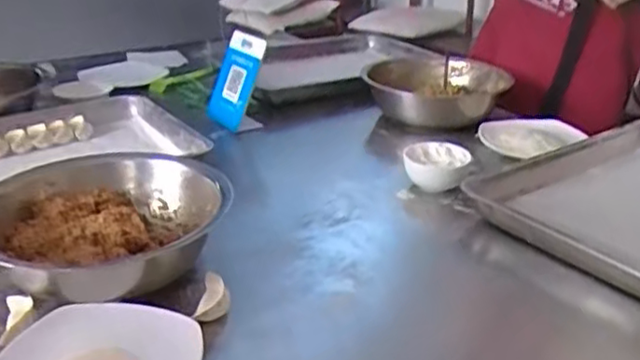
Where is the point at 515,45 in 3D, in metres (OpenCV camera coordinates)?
(0.425, -0.293, 1.441)

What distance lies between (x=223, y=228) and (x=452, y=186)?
34.5 centimetres

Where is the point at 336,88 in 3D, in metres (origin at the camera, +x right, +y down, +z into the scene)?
(0.036, -0.201, 1.448)

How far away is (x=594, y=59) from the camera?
1293 millimetres

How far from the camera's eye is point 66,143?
120.0 centimetres

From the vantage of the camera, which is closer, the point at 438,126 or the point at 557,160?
the point at 557,160

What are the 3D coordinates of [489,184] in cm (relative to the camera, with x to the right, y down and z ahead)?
(23.8, 0.6, 93.2)

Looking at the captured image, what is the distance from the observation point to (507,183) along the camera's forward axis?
0.966m

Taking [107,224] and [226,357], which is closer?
[226,357]

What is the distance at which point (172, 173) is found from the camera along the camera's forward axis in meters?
0.899

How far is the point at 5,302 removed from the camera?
0.728 metres

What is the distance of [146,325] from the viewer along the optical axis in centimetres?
67.5

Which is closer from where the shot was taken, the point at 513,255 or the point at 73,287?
the point at 73,287

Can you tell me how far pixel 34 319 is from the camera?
0.690 m

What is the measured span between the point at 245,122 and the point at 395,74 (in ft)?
1.119

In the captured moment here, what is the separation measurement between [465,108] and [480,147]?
0.083 metres

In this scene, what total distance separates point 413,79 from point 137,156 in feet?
2.202

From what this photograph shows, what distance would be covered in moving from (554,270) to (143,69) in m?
1.241

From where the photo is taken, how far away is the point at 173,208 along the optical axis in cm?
92.3

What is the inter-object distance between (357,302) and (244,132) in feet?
1.918

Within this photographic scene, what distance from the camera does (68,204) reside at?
0.842 meters

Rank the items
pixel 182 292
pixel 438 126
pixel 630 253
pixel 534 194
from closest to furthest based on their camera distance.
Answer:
pixel 182 292 → pixel 630 253 → pixel 534 194 → pixel 438 126

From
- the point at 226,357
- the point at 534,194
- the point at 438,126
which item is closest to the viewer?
the point at 226,357
